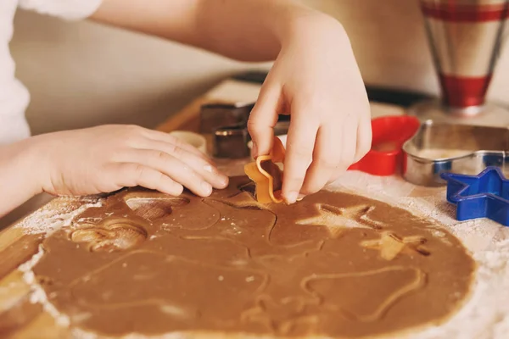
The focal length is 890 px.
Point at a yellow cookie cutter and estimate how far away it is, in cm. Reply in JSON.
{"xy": [265, 175], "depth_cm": 56.9}
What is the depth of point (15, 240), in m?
0.553
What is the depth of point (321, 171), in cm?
55.5
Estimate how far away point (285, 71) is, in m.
0.559
